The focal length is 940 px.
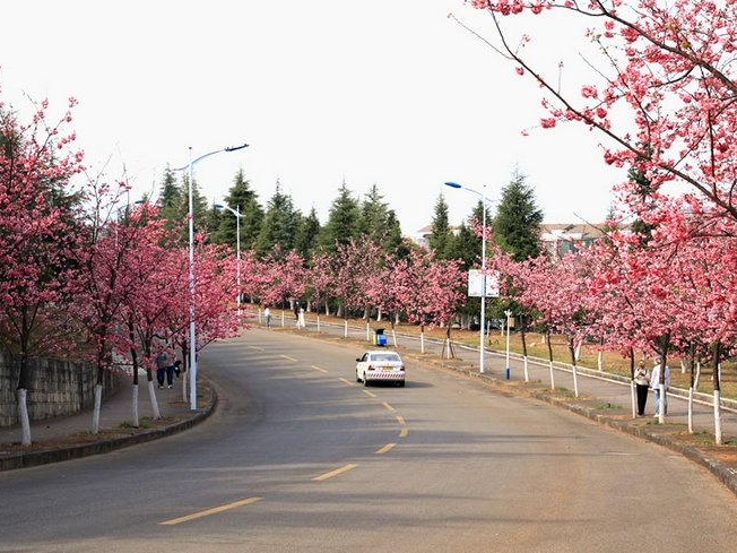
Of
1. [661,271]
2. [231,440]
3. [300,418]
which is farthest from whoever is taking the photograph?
[300,418]

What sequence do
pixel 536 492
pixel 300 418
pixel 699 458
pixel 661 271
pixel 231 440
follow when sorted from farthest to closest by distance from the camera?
pixel 300 418, pixel 231 440, pixel 699 458, pixel 536 492, pixel 661 271

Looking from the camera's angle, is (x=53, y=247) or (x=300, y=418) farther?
(x=300, y=418)

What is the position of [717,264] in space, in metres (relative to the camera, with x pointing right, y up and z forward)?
(5.84, 0.21, 15.88)

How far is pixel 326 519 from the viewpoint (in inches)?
438

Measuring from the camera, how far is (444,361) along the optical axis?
166ft

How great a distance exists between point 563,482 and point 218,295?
23.4 m

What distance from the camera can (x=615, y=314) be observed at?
1066 inches

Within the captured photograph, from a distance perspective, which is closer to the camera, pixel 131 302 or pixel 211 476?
pixel 211 476

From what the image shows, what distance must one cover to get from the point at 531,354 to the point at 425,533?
47.7m

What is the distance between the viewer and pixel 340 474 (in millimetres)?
15581

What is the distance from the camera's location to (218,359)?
178 ft

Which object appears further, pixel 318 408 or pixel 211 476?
pixel 318 408

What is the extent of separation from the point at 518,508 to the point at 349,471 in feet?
14.4

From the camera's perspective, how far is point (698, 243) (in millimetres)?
14239

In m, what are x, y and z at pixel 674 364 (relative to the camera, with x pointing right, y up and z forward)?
(18.08, -5.22, 56.03)

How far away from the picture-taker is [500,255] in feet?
149

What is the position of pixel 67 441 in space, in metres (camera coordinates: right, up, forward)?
(-6.51, -3.57, 20.31)

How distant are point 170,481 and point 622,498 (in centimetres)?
685

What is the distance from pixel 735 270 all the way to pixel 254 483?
7.58 meters

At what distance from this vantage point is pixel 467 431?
78.4 feet

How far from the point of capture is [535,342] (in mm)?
66849

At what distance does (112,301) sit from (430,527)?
557 inches
